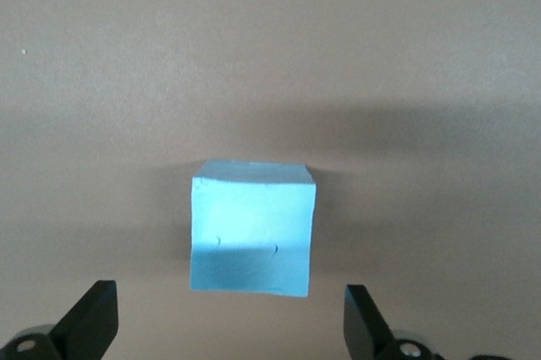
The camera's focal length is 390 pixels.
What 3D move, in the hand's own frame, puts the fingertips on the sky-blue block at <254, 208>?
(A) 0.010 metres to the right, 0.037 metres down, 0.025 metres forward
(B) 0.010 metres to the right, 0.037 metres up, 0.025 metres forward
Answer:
B
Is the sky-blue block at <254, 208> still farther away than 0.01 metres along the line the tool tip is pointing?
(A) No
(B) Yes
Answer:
B
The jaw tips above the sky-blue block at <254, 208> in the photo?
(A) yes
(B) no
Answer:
B
